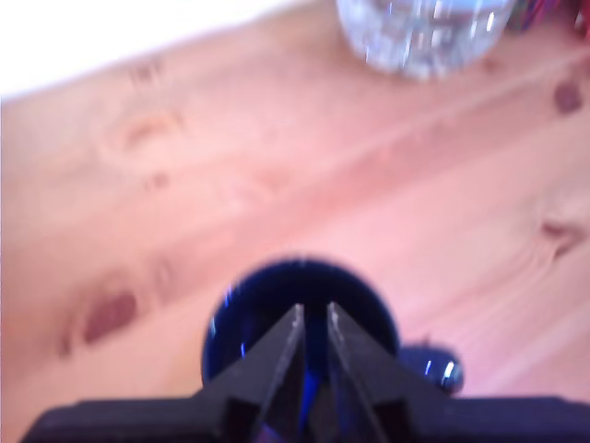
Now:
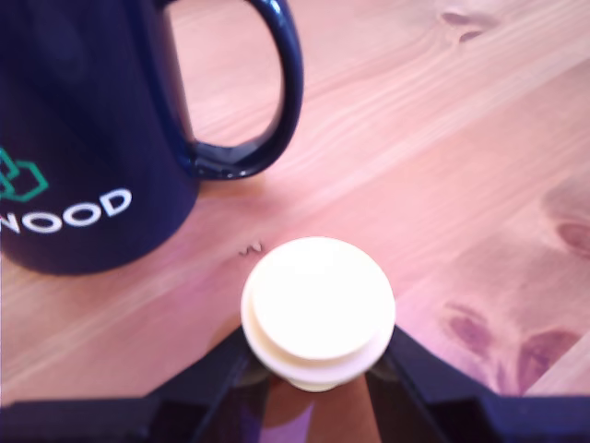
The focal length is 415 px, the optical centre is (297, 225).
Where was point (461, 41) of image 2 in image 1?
[555, 258]
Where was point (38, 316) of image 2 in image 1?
out of view
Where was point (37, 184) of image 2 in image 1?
out of view
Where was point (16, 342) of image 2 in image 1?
out of view
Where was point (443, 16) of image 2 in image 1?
[542, 226]
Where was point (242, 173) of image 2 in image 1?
hidden
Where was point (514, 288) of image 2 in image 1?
out of view
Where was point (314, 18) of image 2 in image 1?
[437, 226]
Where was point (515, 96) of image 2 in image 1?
out of view
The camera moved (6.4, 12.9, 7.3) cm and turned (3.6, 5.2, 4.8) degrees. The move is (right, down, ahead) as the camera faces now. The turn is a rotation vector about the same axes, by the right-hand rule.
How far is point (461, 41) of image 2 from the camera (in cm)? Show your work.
Same point in image 1: (555, 258)
Lens distortion: small
Corrected for the turn = (555, 258) rotated by (-3.6, -5.2, -4.8) degrees = (509, 263)
Shift in y = 263 − 41 = 222 px
Pixels from centre = 263 − 225 = 38 px
Depth = (focal length × move down − pixels from centre × move ahead) / shift = (415 × 12.9 − 38 × 7.3) / 222 = (5353.5 − 277.4) / 222 = 5076.1 / 222 = 22.9 cm
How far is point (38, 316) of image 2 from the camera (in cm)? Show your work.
Same point in image 1: out of view, so can't triangulate
Estimated depth ≈ 13.5 cm
